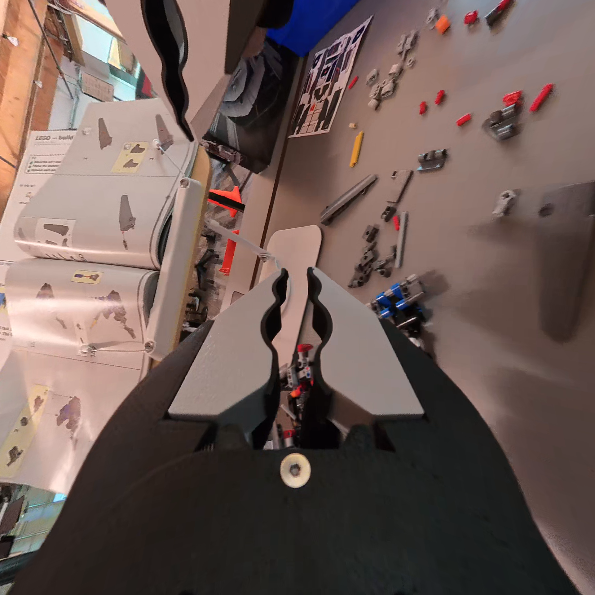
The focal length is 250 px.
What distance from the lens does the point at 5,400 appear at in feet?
0.940

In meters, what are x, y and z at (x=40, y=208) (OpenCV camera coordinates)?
(-0.316, -0.110, 0.306)

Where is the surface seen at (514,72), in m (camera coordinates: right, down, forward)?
(0.163, -0.169, 0.188)

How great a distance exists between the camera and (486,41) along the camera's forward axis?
20.9 centimetres

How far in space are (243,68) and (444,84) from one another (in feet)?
1.407

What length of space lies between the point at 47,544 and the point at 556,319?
221 mm

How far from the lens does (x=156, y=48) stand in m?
0.122

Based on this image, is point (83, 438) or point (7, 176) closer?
point (83, 438)

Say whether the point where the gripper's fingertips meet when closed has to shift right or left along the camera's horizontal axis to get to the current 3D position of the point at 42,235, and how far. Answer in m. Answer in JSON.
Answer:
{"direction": "left", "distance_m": 0.301}

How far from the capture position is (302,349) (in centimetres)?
25.3

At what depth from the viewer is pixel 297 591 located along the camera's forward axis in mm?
36

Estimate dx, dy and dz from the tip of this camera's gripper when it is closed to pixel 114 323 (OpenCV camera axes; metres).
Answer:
(-0.202, 0.044, 0.124)

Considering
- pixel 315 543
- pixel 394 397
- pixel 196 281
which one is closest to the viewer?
pixel 315 543

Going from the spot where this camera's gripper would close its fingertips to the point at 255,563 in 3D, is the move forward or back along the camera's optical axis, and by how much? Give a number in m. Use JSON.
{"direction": "back", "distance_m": 0.113}

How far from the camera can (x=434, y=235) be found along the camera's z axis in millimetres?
215

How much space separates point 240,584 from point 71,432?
352mm

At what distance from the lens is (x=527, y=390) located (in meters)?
0.150

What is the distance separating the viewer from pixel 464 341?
0.182 metres

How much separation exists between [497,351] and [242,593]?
0.190 m

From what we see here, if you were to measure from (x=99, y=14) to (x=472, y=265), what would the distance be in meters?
8.062

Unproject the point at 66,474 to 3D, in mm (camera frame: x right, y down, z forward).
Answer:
(-242, 186, 262)

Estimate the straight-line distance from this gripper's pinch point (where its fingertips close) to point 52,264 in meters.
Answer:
0.328

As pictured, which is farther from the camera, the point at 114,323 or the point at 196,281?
the point at 196,281

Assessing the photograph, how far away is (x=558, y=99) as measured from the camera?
16.3cm

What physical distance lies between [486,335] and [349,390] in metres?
0.155

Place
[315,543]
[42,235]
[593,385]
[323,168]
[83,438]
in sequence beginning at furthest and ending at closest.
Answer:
[323,168] > [42,235] > [83,438] > [593,385] > [315,543]

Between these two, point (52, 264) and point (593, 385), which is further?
point (52, 264)
